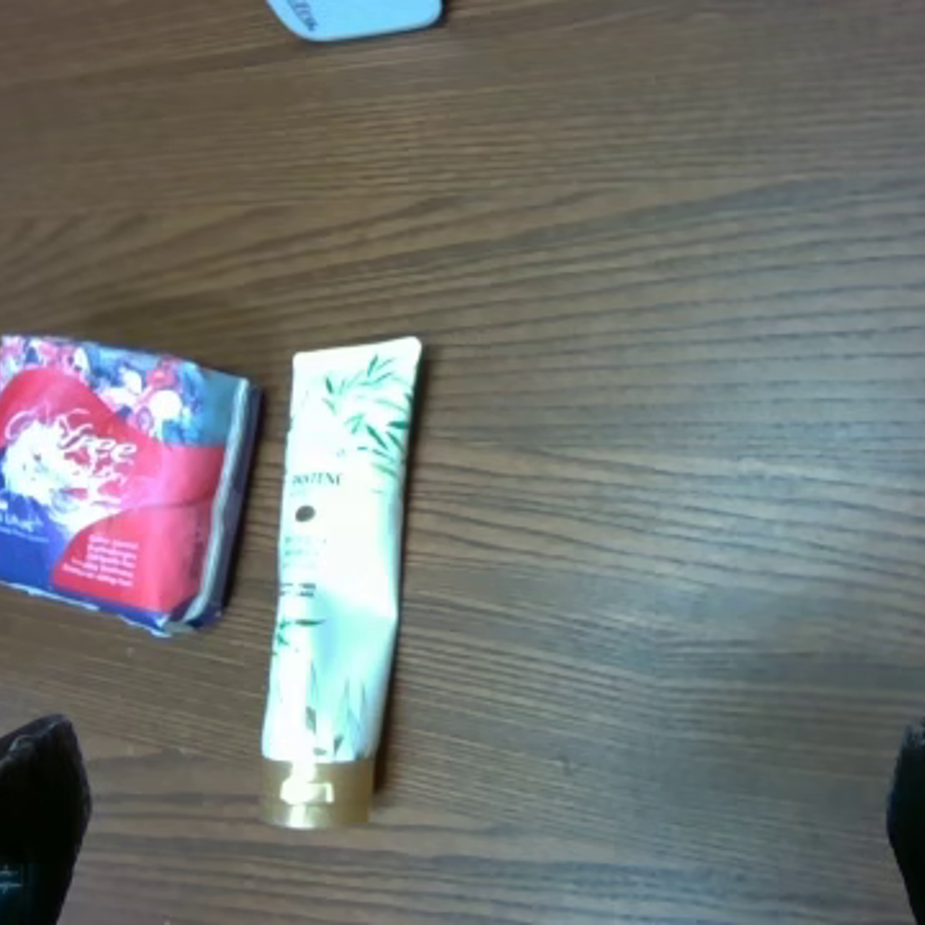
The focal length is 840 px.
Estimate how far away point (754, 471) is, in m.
0.342
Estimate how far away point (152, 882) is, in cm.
41.1
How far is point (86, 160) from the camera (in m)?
0.488
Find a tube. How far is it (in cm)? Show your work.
Location: (355, 381)
Endpoints: (317, 829), (357, 348)
Span in pixels = sqrt((357 - 317)^2 + (829 - 348)^2) = 483 px
Physical span ≈ 20.9 cm
Depth = focal length * physical span / span in pixels = 840 * 20.9 / 483 = 36.3 cm
